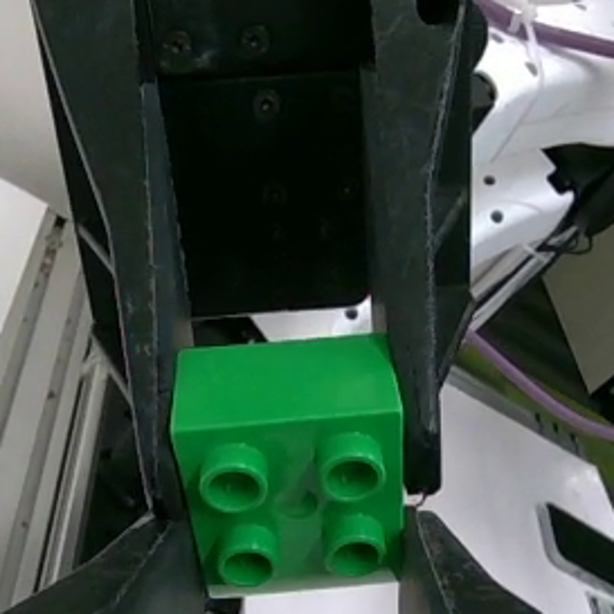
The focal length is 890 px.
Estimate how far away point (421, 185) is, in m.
0.137
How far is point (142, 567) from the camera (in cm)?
11.0
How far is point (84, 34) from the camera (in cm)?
14.3
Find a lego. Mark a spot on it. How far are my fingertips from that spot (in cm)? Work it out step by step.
Where the fingertips would meet: at (299, 525), depth: about 14.9 cm
Lego: at (282, 428), depth: about 11.7 cm
Forward = object depth - fingertip depth = 11.7 - 14.9 = -3.2 cm
Right of the fingertips: about -0.1 cm
Down from the fingertips: about -1.6 cm
Total distance = sqrt(forward^2 + right^2 + down^2) = sqrt((-3.2)^2 + (-0.1)^2 + (-1.6)^2) = 3.6 cm
